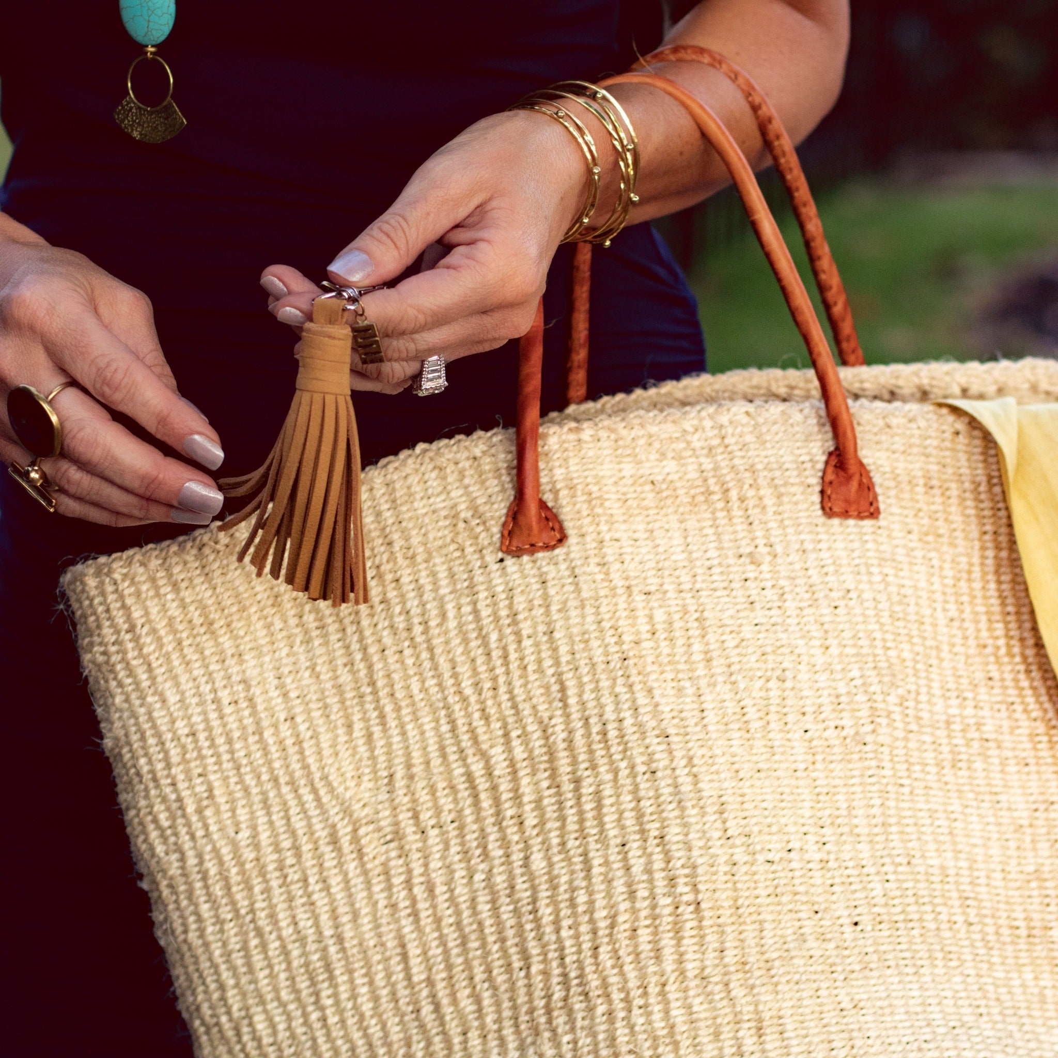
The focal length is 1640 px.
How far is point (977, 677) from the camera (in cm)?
70.1
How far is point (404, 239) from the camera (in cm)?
59.9
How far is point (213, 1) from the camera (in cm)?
67.7
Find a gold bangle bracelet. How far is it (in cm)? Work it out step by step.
Pixel: (619, 142)
Opposite edges: (589, 82), (623, 227)
Size in pixels = sqrt((623 - 589)^2 + (227 - 82)^2) = 149 px
Real size: about 6.2 cm
Depth = focal length * real size / size in pixels = 1640 * 6.2 / 149 = 68.2 cm
